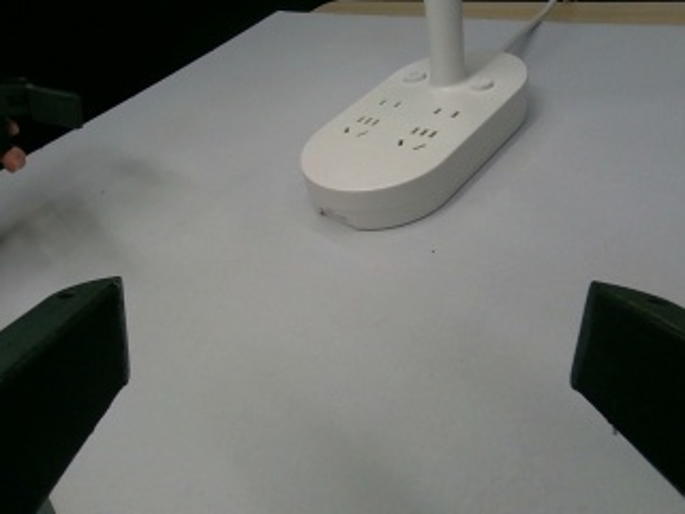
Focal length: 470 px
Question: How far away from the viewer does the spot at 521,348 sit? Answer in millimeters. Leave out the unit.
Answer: 205

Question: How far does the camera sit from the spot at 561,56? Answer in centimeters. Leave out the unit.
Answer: 37.7

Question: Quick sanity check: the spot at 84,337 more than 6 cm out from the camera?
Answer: Yep

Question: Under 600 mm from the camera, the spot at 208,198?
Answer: Yep

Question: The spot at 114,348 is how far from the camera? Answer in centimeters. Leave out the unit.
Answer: 8.2

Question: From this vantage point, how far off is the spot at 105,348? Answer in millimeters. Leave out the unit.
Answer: 79

